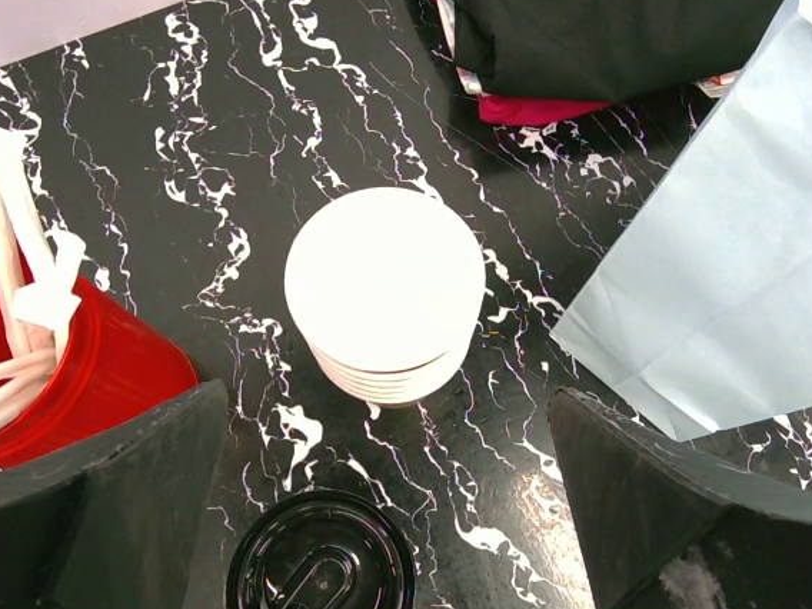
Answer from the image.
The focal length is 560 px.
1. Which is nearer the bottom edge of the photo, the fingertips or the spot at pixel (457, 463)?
The spot at pixel (457, 463).
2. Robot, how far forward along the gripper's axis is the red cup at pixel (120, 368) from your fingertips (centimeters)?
8.5 cm.
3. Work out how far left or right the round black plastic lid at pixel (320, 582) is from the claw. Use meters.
0.037 m to the left.
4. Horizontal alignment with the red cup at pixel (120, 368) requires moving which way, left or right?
Left.
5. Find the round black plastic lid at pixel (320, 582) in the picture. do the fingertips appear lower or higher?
Higher.
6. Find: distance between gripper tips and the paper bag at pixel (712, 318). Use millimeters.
187 mm.
